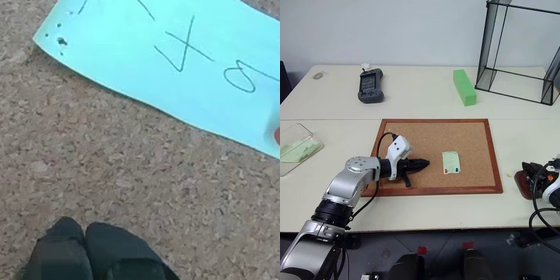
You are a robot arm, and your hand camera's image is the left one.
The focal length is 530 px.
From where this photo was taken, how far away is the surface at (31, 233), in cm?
I'd estimate 10.4 centimetres.
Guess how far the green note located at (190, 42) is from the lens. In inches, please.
About 6.1 inches from the camera.
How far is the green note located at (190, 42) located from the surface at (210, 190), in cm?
They're about 5.0 centimetres apart.
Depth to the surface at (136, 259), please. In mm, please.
Depth: 83 millimetres.
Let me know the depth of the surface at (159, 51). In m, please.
0.150 metres from the camera.
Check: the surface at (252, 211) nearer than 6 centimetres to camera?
no
